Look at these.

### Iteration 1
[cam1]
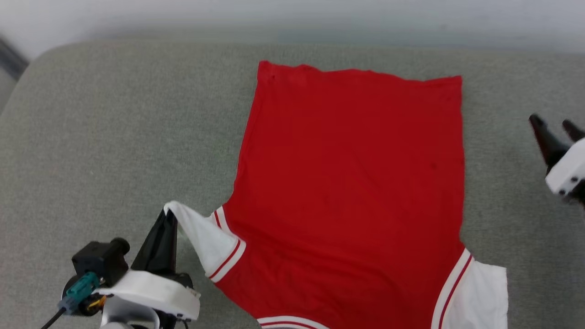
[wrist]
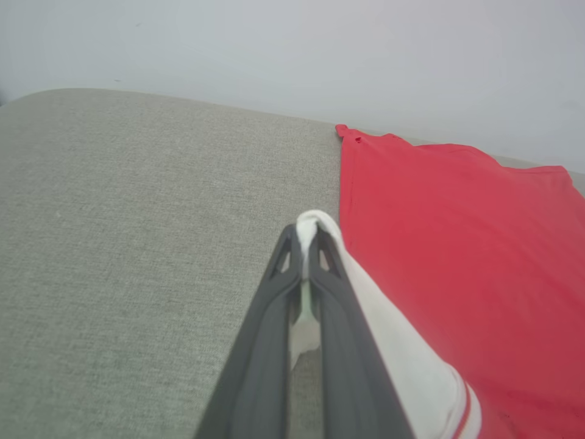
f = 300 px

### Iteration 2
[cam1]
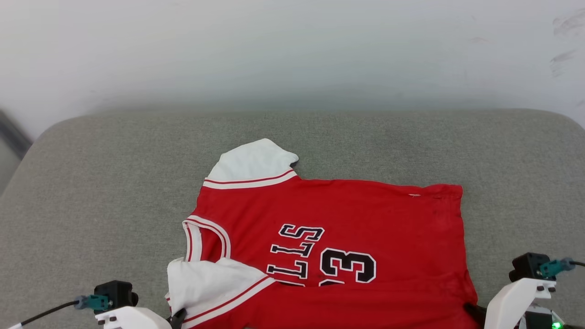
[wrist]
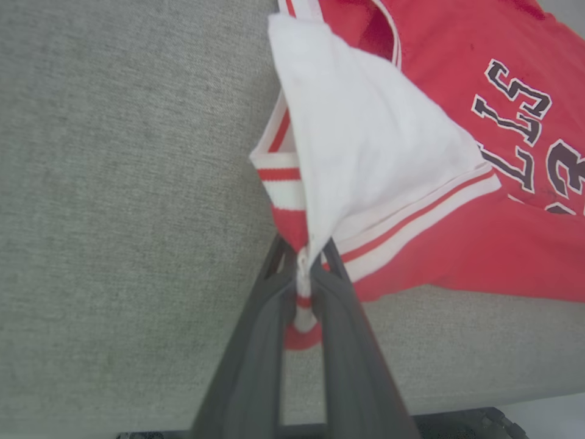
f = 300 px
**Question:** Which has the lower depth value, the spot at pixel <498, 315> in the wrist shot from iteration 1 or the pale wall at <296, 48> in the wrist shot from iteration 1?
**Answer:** spot at pixel <498, 315> in the wrist shot from iteration 1

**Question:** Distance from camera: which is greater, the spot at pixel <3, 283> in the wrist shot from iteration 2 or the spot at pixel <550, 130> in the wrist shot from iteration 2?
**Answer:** spot at pixel <550, 130> in the wrist shot from iteration 2

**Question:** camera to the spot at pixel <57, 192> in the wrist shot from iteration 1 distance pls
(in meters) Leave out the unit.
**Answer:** 0.265

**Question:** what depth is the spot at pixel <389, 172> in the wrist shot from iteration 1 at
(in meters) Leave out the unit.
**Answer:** 0.351

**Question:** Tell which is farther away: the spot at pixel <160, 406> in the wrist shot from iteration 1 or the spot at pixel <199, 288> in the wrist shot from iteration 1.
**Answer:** spot at pixel <199, 288> in the wrist shot from iteration 1

